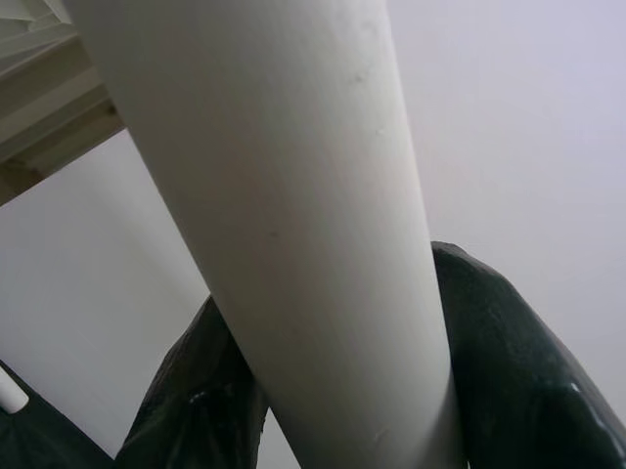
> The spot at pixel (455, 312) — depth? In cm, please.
7 centimeters.
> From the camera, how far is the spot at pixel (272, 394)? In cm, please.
6 centimeters.
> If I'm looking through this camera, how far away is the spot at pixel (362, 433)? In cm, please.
6 centimeters.
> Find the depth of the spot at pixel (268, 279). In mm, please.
54 millimeters.
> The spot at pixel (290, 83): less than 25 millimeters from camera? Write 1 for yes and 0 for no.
0
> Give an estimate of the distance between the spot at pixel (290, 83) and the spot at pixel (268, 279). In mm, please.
26 millimeters.
